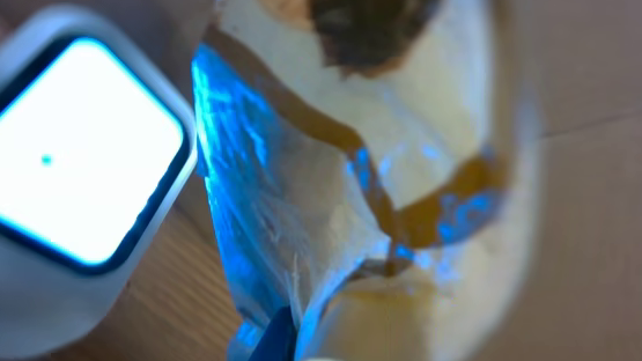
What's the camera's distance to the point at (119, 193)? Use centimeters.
15.4cm

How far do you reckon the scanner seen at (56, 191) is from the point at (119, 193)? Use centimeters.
2.4cm

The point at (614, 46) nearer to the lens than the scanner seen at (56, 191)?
Nope

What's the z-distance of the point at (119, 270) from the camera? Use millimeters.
153mm

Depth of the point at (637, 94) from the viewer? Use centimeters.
20.0cm

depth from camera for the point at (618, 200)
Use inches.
9.6in

